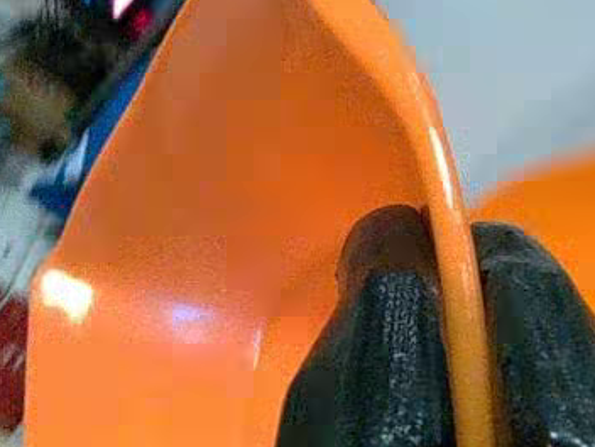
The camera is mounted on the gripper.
Looking at pixel (119, 317) and pixel (418, 165), the camera sits closer to pixel (418, 165).
Looking at pixel (158, 261) and pixel (541, 256), the camera sits closer to pixel (541, 256).
Pixel (122, 283) and pixel (158, 261) are 1.7 cm apart.
